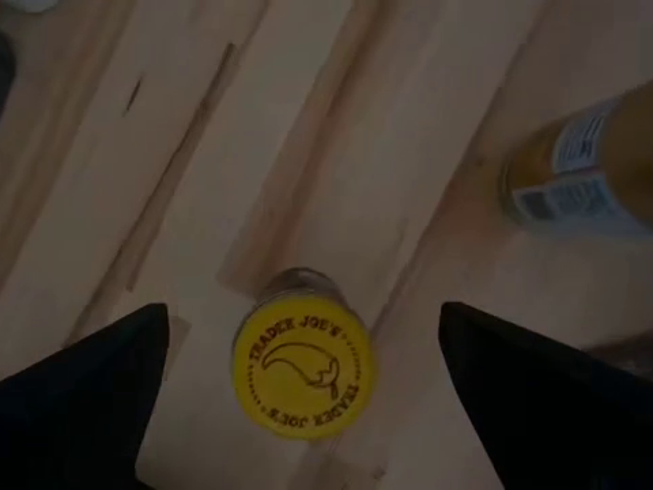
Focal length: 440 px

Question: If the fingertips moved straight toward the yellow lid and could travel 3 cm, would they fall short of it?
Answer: Yes.

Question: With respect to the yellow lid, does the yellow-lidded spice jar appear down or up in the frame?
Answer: up

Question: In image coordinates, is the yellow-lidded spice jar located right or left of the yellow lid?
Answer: right

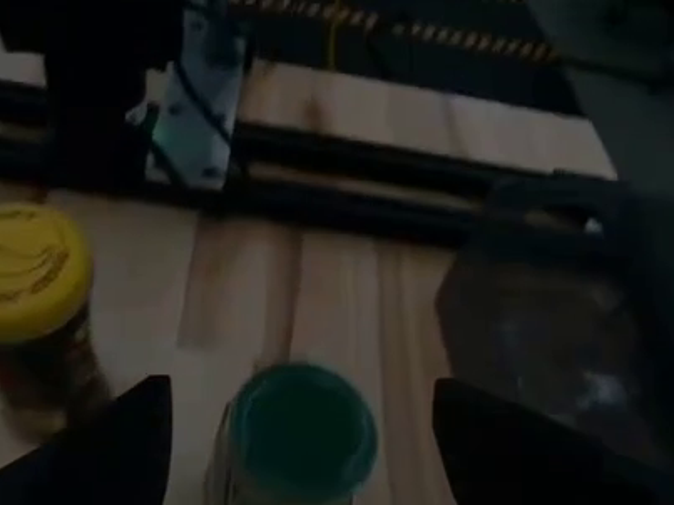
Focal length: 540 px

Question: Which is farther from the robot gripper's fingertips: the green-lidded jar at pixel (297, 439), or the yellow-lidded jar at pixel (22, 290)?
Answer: yellow-lidded jar

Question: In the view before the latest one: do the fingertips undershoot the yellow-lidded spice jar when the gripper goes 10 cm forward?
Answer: No.

